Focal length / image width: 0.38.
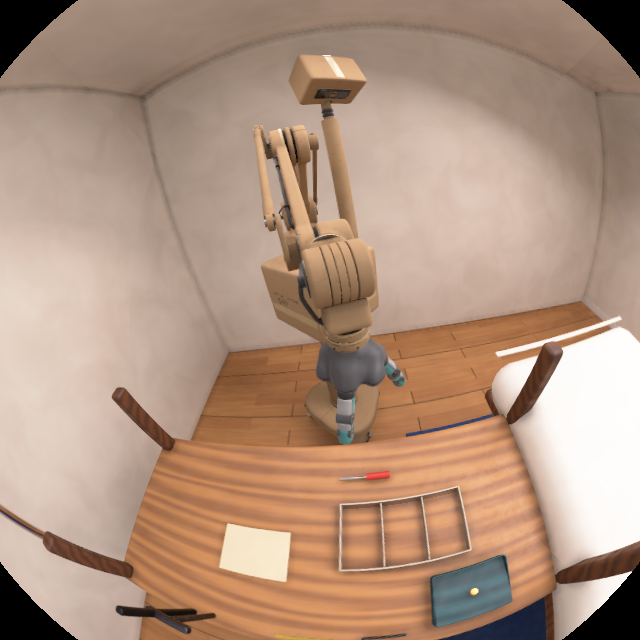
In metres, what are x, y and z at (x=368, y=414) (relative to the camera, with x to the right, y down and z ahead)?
(0.281, 0.547, 1.309)

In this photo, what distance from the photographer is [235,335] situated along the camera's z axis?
2.37 metres

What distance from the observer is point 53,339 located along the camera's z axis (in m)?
0.66

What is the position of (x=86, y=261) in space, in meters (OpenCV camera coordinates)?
(-1.324, -0.332, 0.885)

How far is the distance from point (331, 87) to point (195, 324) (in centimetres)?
203.5

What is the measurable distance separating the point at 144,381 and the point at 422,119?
2661 mm

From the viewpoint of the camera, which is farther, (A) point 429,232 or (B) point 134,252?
(A) point 429,232

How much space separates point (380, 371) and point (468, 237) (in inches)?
77.37

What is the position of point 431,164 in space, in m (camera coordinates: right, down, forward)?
(0.826, -1.153, 1.402)

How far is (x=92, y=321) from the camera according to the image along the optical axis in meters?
0.93

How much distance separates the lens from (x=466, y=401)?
4.781ft

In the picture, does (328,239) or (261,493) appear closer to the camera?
(328,239)

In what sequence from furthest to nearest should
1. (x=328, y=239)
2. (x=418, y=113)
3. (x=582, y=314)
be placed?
(x=582, y=314), (x=418, y=113), (x=328, y=239)

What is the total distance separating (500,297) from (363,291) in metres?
2.50

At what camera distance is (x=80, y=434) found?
27.40 inches

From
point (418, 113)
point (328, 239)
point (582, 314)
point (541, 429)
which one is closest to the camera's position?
point (328, 239)

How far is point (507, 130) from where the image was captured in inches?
43.34

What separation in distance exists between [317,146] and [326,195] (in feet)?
4.08

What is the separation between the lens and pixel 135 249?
1295 mm

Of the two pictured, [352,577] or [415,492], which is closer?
[352,577]

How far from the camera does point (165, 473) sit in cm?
58.7

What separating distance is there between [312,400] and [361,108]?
2.03 metres

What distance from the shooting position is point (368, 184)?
5.055ft
